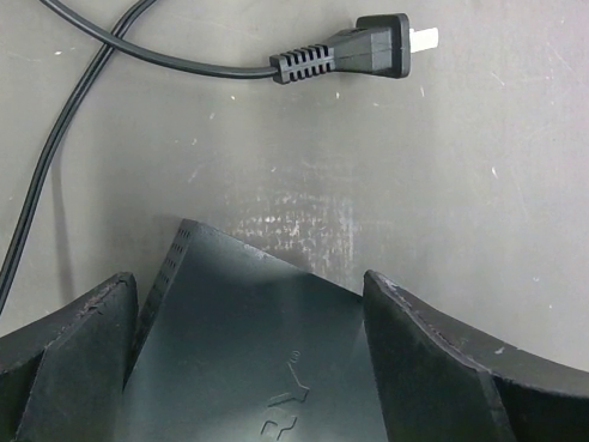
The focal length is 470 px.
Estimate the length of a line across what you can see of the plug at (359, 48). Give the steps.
True size ≈ 5.3 cm
Edges: (286, 52), (437, 44)
Apparent size = sqrt((437 - 286)^2 + (52 - 44)^2) = 151 px
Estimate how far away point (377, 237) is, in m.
0.18
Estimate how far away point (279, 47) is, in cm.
16.4
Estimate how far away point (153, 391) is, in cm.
13.1
